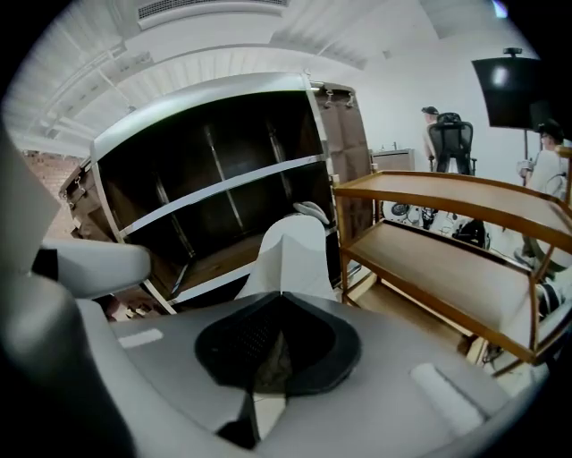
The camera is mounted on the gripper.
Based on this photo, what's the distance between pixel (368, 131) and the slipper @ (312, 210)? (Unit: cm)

Approximately 338.7 cm

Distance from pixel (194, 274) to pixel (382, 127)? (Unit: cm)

Approximately 382.5 cm

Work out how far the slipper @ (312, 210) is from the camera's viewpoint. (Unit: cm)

Approximately 58.5 cm

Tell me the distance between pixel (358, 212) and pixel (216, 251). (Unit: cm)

Approximately 76.7 cm

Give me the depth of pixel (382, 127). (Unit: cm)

Approximately 213.9 cm

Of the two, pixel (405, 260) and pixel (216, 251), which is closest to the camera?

Pixel (405, 260)

